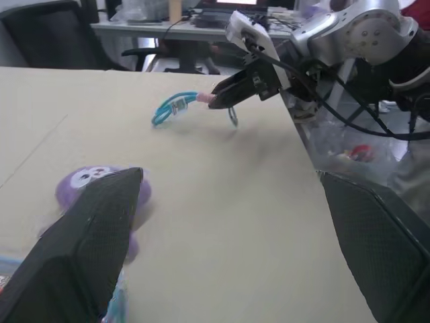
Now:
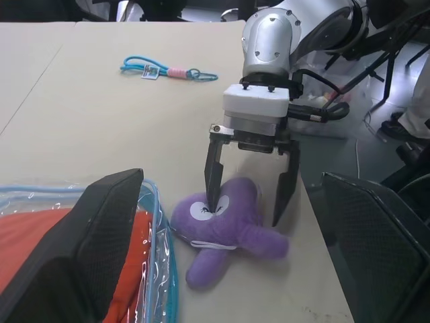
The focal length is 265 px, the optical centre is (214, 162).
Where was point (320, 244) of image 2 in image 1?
out of view
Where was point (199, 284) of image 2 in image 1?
out of view
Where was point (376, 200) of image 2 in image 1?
on the gripper
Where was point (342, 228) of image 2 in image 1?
on the gripper
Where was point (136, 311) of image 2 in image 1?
out of view
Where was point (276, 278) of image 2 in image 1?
out of view
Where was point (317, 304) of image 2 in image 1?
out of view
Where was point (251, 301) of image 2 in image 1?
out of view
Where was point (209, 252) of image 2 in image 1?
out of view
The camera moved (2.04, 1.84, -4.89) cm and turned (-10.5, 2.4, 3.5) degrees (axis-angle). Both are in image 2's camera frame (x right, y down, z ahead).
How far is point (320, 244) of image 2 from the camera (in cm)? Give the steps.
Match in image 1: out of view, so can't triangulate
Depth by eye: about 28.2 cm
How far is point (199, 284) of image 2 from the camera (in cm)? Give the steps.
Match in image 1: out of view, so can't triangulate
Depth by eye: about 24.8 cm
